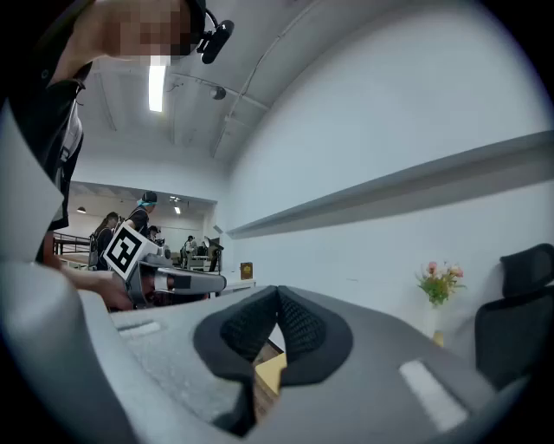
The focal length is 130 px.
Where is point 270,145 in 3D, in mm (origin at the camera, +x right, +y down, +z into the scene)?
(-87, -974, 1540)

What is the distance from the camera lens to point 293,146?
3.828ft

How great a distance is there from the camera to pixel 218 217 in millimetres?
2762

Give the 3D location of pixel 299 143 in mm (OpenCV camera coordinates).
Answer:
(209, -713, 1090)

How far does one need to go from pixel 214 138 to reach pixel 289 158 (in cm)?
239.5

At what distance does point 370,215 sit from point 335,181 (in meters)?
0.313

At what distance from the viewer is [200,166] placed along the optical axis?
2.696m

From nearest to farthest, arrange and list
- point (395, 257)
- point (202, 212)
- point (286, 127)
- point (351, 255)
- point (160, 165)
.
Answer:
point (395, 257)
point (351, 255)
point (286, 127)
point (160, 165)
point (202, 212)

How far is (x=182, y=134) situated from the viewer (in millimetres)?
2210

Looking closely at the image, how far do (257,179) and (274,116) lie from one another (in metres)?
0.988

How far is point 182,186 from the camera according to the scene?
2402 mm

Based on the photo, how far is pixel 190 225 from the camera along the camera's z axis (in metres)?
4.916

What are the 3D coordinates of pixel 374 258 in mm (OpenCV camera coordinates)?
(587, 229, 666)

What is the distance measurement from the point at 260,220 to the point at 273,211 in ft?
1.097

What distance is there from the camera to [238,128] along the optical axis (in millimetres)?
2154

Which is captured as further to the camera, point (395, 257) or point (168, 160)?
point (168, 160)

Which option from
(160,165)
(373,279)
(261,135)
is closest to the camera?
(373,279)

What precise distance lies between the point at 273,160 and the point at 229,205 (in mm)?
1575

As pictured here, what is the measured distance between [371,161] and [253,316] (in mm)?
832

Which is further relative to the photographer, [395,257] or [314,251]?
[314,251]

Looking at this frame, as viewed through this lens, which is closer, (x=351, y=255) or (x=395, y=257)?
(x=395, y=257)

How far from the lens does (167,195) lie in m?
2.321

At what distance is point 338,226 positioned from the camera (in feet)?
2.948
